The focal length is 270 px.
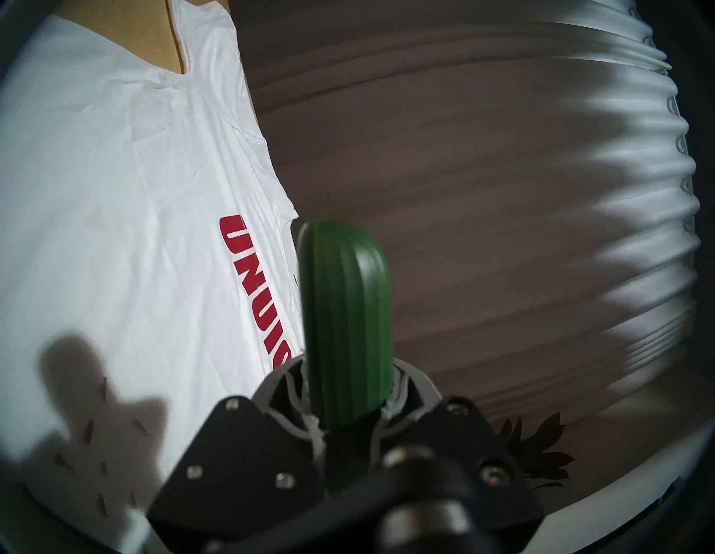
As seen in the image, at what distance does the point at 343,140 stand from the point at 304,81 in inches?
9.82

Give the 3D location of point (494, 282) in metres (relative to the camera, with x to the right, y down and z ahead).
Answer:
(0.590, 0.030, 1.105)

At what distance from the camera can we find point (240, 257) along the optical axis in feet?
0.888

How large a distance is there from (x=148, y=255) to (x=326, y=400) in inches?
5.68

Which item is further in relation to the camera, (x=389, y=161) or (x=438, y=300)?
(x=438, y=300)

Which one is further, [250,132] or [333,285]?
[250,132]

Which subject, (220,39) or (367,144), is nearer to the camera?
(220,39)

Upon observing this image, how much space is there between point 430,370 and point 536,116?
1.158 metres

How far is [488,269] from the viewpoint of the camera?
43.07 inches

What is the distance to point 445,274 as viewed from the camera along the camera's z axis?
110.6 cm

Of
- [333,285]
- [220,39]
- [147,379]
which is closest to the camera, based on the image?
[333,285]

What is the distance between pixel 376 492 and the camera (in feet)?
0.164

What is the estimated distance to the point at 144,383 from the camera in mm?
128

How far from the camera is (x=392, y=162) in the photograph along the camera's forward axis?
99.0 centimetres

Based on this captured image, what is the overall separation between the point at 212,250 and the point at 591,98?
152.1 centimetres

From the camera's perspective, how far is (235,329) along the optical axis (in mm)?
232

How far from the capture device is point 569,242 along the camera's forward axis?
107.0cm

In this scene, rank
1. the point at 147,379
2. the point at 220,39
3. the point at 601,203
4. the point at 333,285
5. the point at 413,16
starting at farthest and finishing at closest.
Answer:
1. the point at 601,203
2. the point at 413,16
3. the point at 220,39
4. the point at 147,379
5. the point at 333,285

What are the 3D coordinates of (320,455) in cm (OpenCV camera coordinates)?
(-0.9, 4.7, 6.7)

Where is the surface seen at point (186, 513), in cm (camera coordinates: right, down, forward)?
(-3.4, 4.8, 4.3)

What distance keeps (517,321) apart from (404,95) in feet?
3.390

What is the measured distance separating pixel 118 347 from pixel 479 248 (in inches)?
45.48

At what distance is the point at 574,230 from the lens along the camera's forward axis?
105.9 cm
